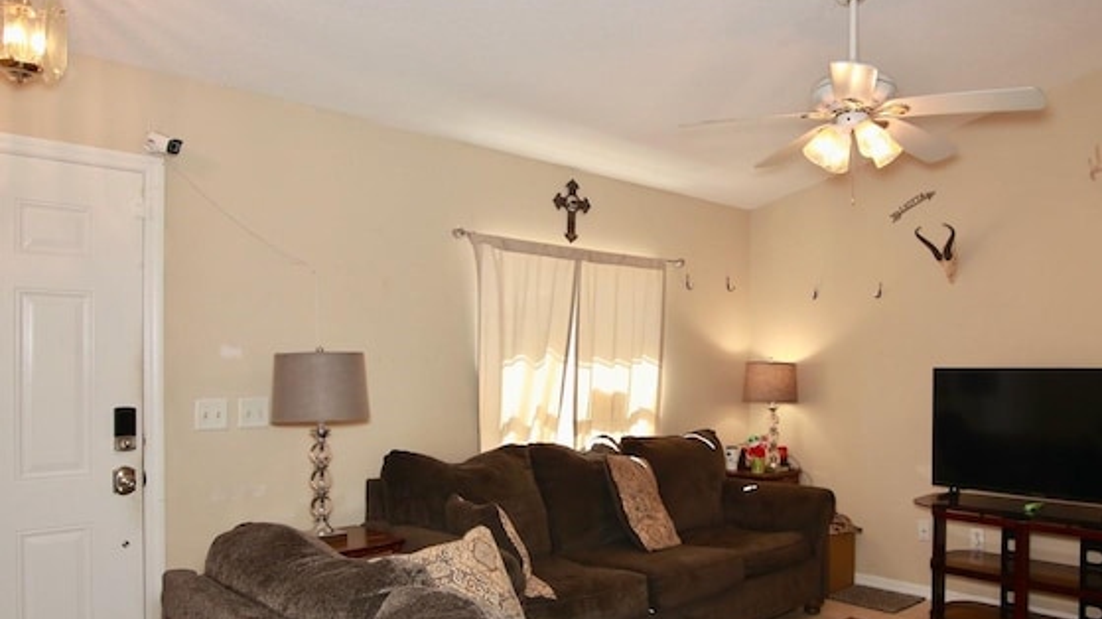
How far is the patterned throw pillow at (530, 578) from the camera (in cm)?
313.9
